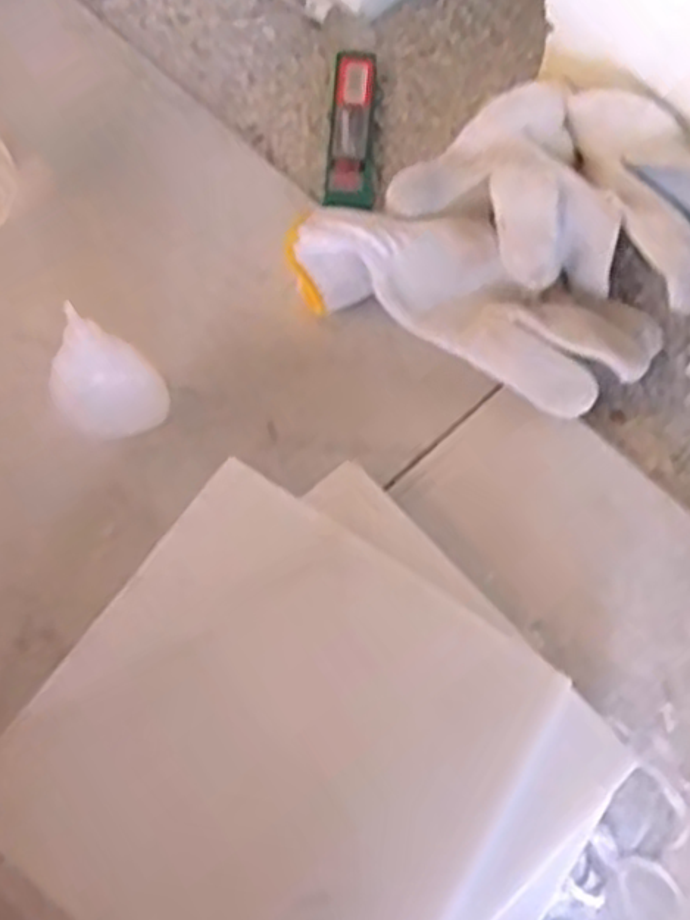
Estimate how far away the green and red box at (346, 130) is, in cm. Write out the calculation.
Opposite edges: (362, 52), (348, 207)
Physical span ≈ 8.4 cm
Apparent span = sqrt((362 - 348)^2 + (207 - 52)^2) = 156 px
Focal length ≈ 950 px
Distance from the camera = focal length * physical span / apparent span = 950 * 8.4 / 156 = 51.2 cm
